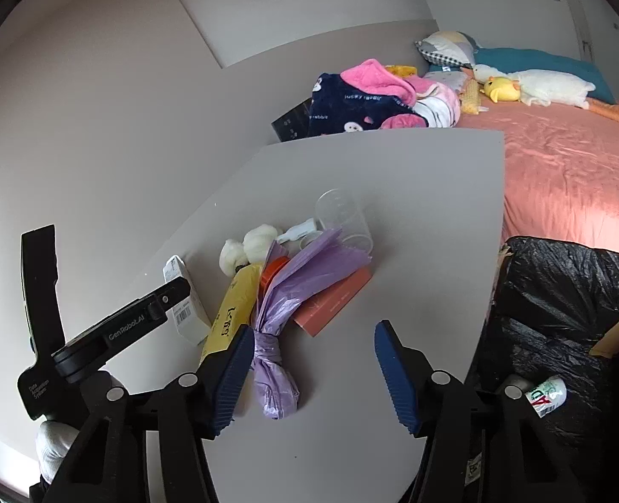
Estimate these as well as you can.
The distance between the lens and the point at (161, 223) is 17 in.
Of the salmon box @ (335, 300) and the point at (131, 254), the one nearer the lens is the salmon box @ (335, 300).
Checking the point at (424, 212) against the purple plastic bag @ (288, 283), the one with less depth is the purple plastic bag @ (288, 283).
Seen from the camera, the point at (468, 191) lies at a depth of 9 in.
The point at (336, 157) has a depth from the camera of 15 in.
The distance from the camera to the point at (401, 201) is 10 in.
